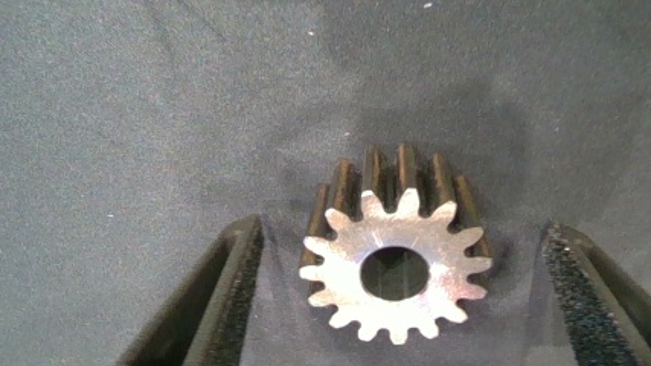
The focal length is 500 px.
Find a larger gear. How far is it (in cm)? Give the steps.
Position in the image: (368, 243)
Edge pixels: (308, 228), (490, 264)
Size in the image = sqrt((490 - 308)**2 + (264 - 228)**2) = 186 px
Physical size ~ 4.0 cm
Depth = focal length * physical size / size in the image = 500 * 4.0 / 186 = 10.8 cm
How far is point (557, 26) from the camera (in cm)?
10.2
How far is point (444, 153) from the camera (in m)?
0.12
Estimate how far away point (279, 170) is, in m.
0.12
